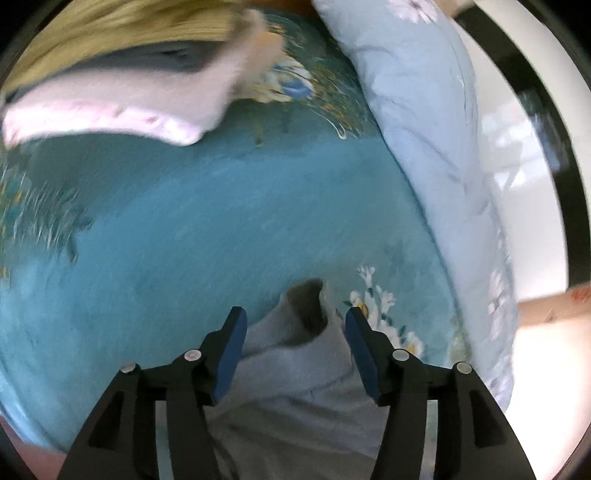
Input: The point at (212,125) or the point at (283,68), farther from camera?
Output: The point at (283,68)
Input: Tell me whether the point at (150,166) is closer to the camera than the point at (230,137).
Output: Yep
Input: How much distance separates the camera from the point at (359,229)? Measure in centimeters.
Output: ~29.8 cm
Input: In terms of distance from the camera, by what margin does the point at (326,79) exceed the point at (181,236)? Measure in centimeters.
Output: ~18.0 cm
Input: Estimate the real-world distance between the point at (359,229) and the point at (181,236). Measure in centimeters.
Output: ~22.1 cm
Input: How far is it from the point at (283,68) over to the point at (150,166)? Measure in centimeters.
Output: ~30.5 cm
